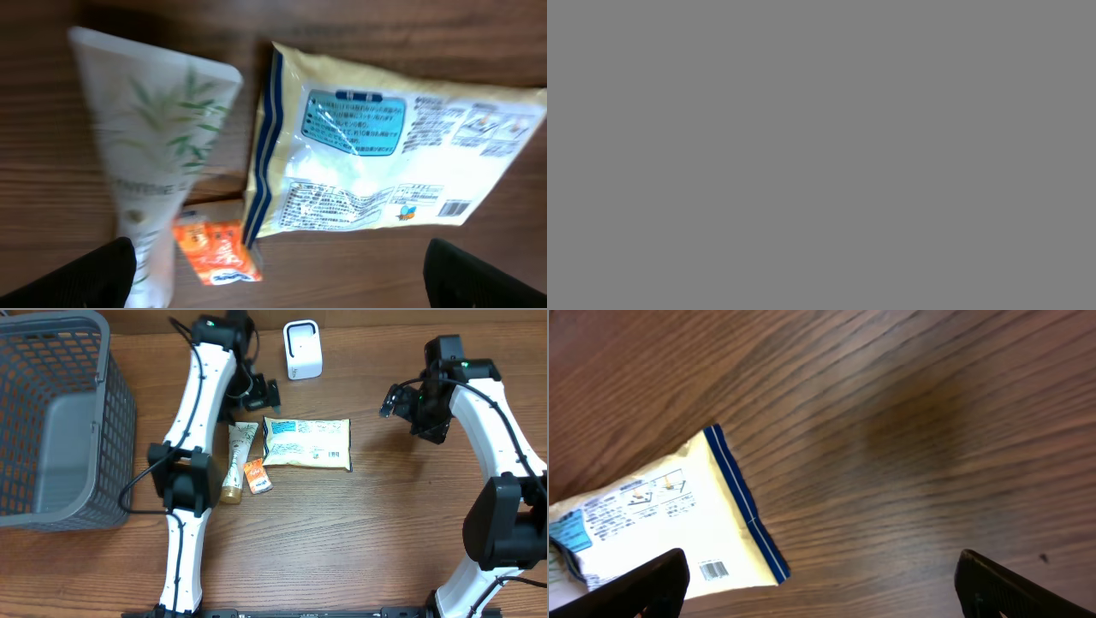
Give the horizontal offset in the image from the fingertips to the barcode at 458,208.
Options: 15.1 cm to the left | 15.1 cm to the right

15.1 cm to the right

Along the line the hand is pointing, how far ahead of the fingertips does the barcode at 458,208 lie?
Options: 16.4 cm | 11.3 cm

11.3 cm

